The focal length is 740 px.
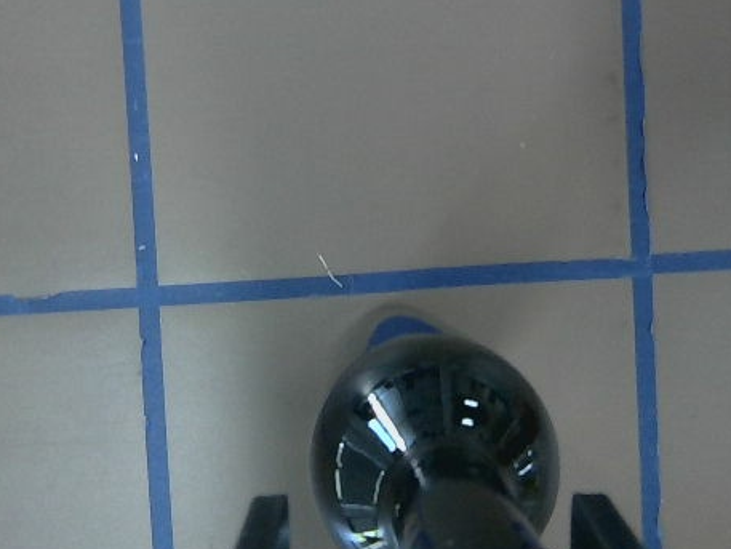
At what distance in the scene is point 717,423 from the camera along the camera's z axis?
1.209 ft

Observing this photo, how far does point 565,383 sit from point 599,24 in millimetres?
177

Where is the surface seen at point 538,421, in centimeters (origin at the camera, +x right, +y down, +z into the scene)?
(4.9, 4.2, 21.2)

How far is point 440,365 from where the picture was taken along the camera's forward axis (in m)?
0.211

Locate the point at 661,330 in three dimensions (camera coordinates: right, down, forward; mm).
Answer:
(147, 28, 366)

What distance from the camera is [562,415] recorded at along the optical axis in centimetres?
36.7

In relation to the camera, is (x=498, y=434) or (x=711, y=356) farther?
(x=711, y=356)

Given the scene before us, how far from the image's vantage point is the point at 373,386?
0.691ft

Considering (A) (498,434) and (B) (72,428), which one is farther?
(B) (72,428)

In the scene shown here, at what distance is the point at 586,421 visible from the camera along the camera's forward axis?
367mm

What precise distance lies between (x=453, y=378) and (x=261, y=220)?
178mm

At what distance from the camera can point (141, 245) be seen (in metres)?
0.359

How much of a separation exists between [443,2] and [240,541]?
292 mm

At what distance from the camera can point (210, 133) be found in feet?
1.172

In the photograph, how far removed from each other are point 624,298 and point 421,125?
0.432 feet

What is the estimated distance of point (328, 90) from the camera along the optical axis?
357 mm

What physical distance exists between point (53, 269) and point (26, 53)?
10.4 centimetres

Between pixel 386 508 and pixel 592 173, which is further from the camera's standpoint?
pixel 592 173

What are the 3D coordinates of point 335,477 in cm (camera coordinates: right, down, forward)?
(-0.8, 5.7, 20.7)

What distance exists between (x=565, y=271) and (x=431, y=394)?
7.12 inches

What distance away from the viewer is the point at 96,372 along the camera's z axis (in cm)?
36.1
